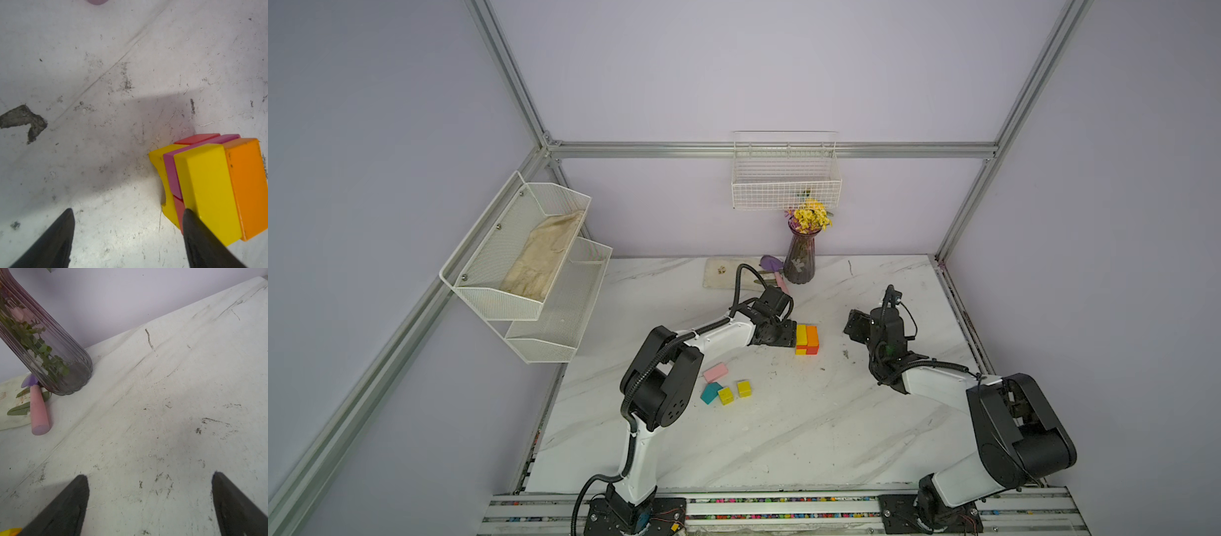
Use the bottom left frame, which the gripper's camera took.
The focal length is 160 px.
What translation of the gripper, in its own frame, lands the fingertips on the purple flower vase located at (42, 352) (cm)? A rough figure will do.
16 left / 3 up / 19 forward
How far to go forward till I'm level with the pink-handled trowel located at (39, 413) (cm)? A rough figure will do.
17
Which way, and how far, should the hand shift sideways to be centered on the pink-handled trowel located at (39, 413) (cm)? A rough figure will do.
19 left
